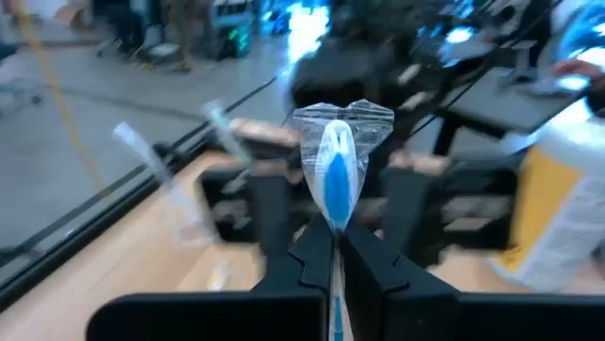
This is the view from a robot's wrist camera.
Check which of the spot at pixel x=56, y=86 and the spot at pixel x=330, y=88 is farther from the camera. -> spot at pixel x=56, y=86
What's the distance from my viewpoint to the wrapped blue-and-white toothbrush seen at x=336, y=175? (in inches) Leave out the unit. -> 4.1
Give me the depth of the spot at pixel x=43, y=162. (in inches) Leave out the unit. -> 84.3
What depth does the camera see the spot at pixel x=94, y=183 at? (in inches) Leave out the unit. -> 78.0
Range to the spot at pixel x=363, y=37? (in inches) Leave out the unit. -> 8.2
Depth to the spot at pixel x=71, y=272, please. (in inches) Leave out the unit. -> 15.4
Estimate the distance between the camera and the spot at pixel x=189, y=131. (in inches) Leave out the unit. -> 106.9
